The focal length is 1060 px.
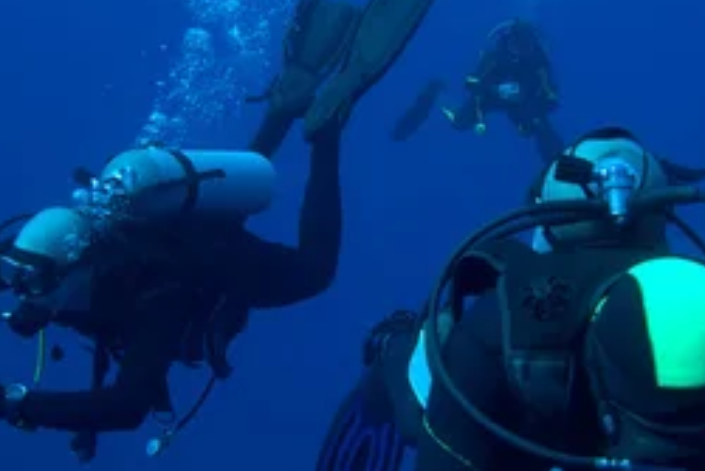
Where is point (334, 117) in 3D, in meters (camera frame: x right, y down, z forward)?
(-0.12, -0.80, 7.11)

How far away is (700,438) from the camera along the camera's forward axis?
211 cm

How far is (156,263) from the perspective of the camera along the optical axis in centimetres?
516

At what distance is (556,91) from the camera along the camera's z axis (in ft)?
40.6

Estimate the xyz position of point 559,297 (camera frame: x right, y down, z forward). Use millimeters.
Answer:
(459, 135, 2376)

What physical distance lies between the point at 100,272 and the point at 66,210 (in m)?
0.33

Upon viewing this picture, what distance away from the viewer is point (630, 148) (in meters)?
2.84

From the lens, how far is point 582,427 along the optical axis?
2.40m

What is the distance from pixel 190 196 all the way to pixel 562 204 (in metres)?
3.23

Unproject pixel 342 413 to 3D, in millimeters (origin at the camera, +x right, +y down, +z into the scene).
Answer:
(-54, 934, 5668)

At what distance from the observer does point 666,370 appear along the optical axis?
6.80 feet

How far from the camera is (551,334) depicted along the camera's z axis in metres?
2.34

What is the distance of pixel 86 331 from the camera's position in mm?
4955

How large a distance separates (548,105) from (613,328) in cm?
1081

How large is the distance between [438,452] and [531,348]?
362 mm

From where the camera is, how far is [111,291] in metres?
5.00

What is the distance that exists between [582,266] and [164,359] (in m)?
3.09

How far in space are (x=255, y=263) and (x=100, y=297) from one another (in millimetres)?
1426
